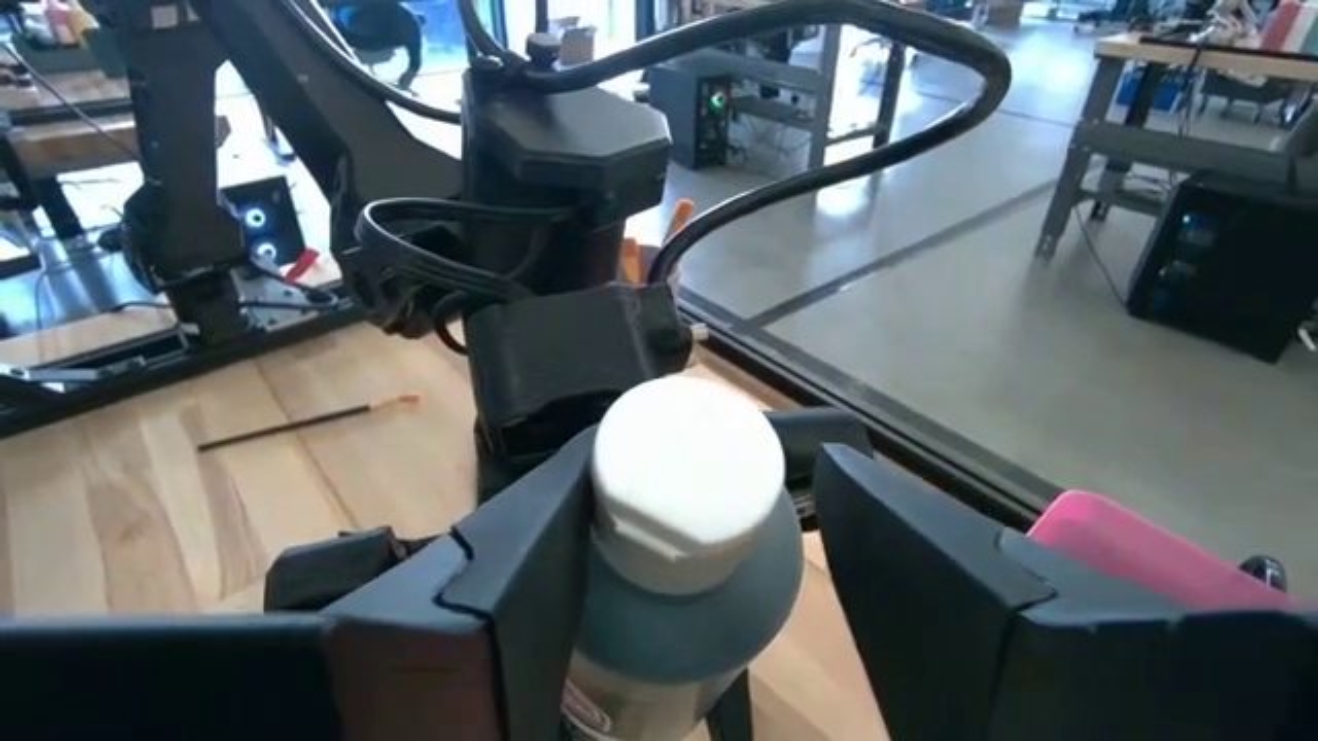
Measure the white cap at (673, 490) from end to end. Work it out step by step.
Real size ≈ 3.1 cm
Endpoints: (630, 578), (726, 387)
Apparent size = √((726 - 630)² + (578 - 387)²) = 214 px
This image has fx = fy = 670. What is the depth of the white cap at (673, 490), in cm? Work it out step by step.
Distance = focal length · real size / apparent size = 670 · 3.1 / 214 = 9.7 cm
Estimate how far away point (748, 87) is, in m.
3.73
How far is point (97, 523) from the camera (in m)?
0.47
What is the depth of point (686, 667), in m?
0.10
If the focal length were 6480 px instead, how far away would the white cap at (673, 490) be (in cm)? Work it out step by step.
Distance = focal length · real size / apparent size = 6480 · 3.1 / 214 = 93.9 cm
